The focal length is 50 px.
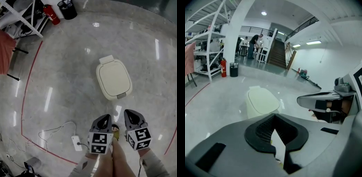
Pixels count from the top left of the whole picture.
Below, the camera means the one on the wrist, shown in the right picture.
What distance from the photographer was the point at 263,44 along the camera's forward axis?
2.029 metres

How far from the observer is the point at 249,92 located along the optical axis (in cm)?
37.7

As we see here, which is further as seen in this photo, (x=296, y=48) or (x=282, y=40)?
(x=282, y=40)

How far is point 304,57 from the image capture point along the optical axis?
3.294 metres

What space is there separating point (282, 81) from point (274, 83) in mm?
263

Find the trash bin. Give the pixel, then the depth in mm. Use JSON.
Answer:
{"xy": [252, 111], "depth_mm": 286}

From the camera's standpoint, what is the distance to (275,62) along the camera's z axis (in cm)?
301.4

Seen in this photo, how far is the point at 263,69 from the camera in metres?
1.387

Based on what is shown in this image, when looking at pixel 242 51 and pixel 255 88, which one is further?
pixel 242 51

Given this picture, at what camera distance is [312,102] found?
0.330ft

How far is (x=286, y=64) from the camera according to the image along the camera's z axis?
3.327m

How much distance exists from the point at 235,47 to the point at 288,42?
16.495 feet

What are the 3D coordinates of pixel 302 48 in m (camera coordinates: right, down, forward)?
(2.526, -3.460, 3.523)

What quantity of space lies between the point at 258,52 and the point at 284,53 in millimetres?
2586

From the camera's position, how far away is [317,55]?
2247 mm

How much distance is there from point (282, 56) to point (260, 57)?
6.825ft

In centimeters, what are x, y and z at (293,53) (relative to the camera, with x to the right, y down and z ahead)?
(113.1, -201.7, 260.2)

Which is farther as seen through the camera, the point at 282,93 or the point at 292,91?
the point at 292,91
